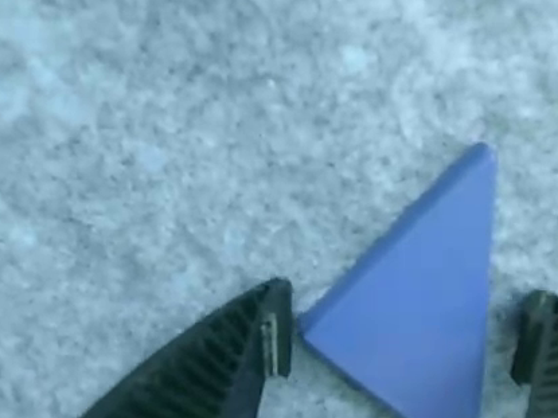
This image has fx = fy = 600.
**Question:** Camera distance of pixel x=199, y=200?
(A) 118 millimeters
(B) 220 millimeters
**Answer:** (A)

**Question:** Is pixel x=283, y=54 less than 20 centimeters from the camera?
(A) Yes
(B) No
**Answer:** (A)

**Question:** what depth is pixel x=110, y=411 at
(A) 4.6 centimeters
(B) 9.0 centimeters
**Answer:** (B)

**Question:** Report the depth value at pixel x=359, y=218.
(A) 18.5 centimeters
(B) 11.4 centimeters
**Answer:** (B)

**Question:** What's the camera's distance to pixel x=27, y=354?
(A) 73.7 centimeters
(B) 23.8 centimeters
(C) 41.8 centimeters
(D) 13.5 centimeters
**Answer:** (D)

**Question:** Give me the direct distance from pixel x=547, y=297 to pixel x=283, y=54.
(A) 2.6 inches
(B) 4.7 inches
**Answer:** (A)

